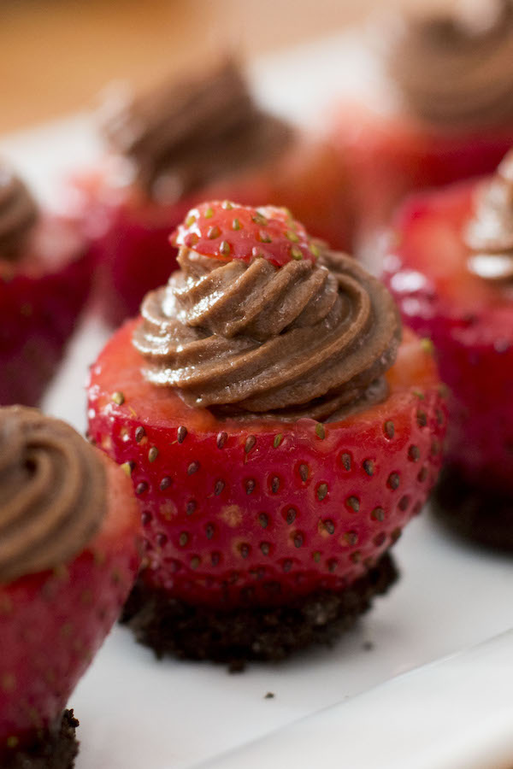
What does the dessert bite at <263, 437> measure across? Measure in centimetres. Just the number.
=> 3.9
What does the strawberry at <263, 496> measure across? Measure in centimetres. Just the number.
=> 3.2
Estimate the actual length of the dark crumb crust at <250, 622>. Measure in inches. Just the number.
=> 1.2
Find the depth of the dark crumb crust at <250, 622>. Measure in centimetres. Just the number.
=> 20.8
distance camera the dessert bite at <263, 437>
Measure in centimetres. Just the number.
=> 19.4
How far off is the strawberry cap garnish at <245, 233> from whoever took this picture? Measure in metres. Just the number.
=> 0.199
